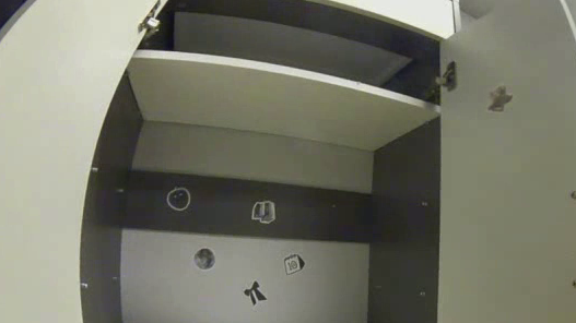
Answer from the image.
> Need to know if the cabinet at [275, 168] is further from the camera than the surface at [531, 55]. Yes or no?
yes
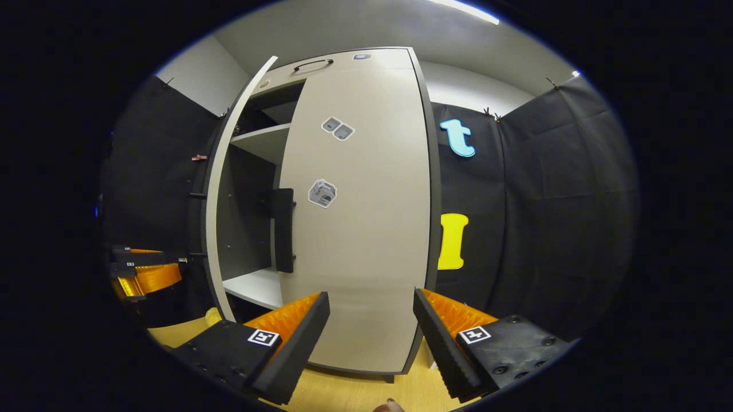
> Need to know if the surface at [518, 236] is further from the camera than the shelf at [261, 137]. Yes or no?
yes
